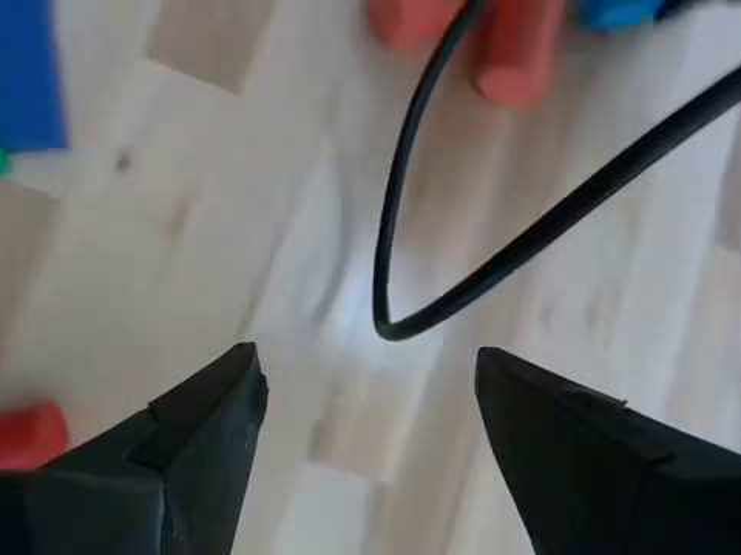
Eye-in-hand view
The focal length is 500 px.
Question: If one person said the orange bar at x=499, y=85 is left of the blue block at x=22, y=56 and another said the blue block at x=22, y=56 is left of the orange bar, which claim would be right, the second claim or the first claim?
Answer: the second claim

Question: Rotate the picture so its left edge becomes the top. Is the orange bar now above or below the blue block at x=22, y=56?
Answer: below

